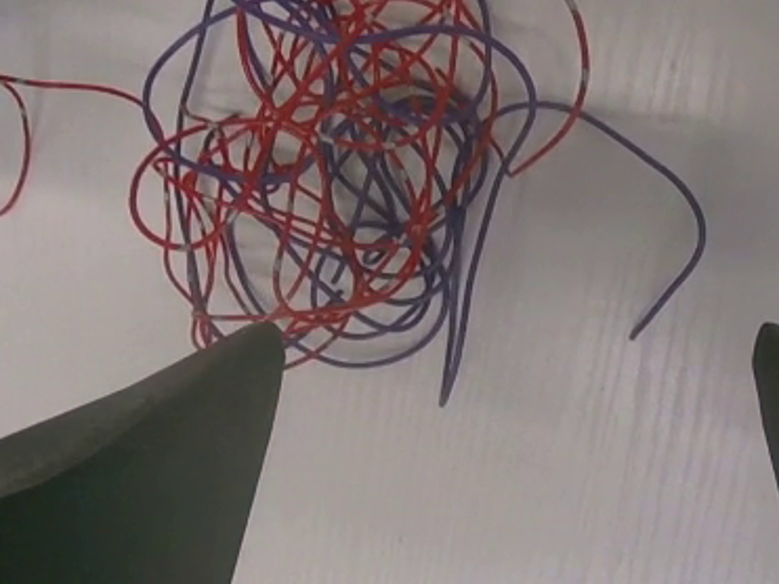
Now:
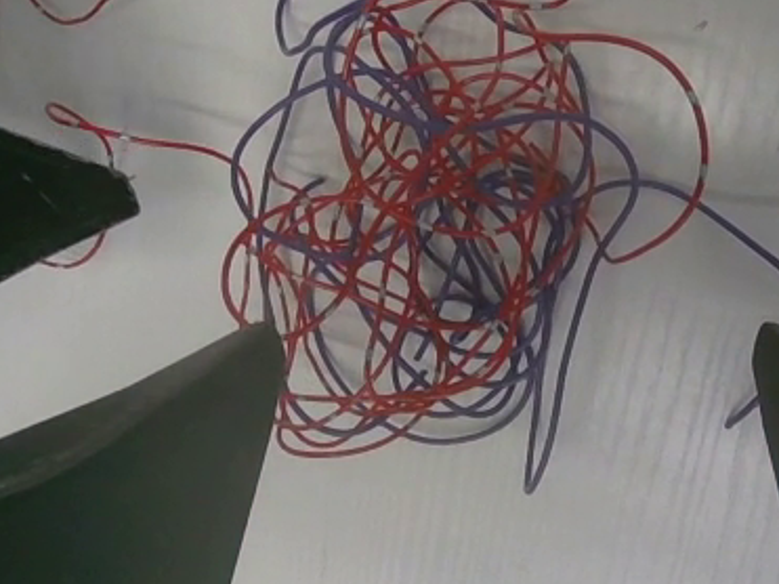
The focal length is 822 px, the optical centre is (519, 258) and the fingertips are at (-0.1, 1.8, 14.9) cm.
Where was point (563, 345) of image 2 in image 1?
[470, 260]
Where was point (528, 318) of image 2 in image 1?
[438, 238]
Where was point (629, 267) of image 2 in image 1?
[528, 179]
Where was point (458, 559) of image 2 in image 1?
[381, 480]
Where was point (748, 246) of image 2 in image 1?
[643, 161]
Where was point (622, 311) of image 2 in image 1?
[525, 225]
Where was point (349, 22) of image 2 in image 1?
out of view
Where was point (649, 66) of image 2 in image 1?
out of view
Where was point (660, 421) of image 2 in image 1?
[568, 334]
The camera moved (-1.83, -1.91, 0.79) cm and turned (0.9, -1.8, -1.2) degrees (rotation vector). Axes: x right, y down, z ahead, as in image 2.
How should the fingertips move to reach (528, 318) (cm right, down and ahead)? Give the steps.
Match in image 1: (438, 238)
Lens distortion: small
Corrected for the turn = (438, 238) rotated by (-0.9, 1.8, 1.2) degrees = (464, 250)
Parallax in y = 250 − 318 = -68 px
Pixels from centre = 250 − 258 = -8 px
Depth = (focal length × move down − pixels from centre × move ahead) ÷ parallax = (822 × (-1.91) − (-8) × 0.79) ÷ (-68) = (-1570.02 − (-6.32)) ÷ (-68) = -1563.7 ÷ (-68) = 23.0 cm
Right of the camera = (x − centre x) × depth ÷ focal length = (528 − 519) × 23.0 ÷ 822 = 0.3 cm
Down from the camera = (y − centre y) × depth ÷ focal length = (318 − 258) × 23.0 ÷ 822 = 1.7 cm
Offset = (right, down, depth) − fingertips = (0.3, 1.7, 23.0) − (-0.1, 1.8, 14.9) = (0.4, -0.1, 8.1) cm
Between the fingers? no
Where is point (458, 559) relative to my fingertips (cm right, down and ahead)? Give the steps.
Match in image 1: (381, 480)
Lens distortion: small
Corrected for the turn = (381, 480) rotated by (-0.9, 1.8, 1.2) degrees = (402, 490)
Parallax in y = 490 − 559 = -69 px
Pixels from centre = 490 − 258 = 232 px
Depth = (focal length × move down − pixels from centre × move ahead) ÷ parallax = (822 × (-1.91) − 232 × 0.79) ÷ (-69) = (-1570.02 − 183.28) ÷ (-69) = -1753.3 ÷ (-69) = 25.4 cm
Right of the camera = (x − centre x) × depth ÷ focal length = (458 − 519) × 25.4 ÷ 822 = -1.9 cm
Down from the camera = (y − centre y) × depth ÷ focal length = (559 − 258) × 25.4 ÷ 822 = 9.3 cm
Offset = (right, down, depth) − fingertips = (-1.9, 9.3, 25.4) − (-0.1, 1.8, 14.9) = (-1.8, 7.5, 10.5) cm
Between the fingers? no
